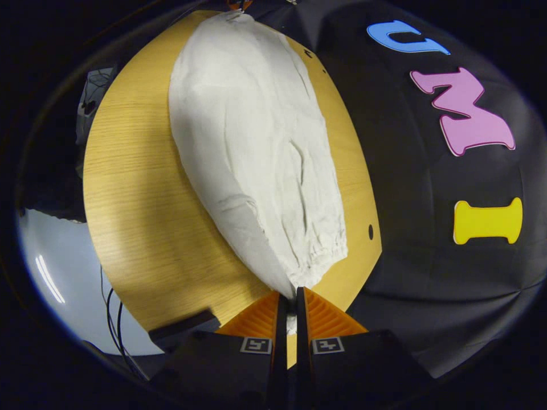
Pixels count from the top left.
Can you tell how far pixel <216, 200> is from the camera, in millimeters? About 151 millimeters.
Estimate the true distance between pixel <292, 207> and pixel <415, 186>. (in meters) That's roughly 0.552 meters.
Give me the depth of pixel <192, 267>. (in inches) Around 5.4 inches.
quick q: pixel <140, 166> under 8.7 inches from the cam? Yes.
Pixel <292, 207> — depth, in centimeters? I'd say 24.5 centimeters.
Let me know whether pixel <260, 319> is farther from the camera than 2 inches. Yes.
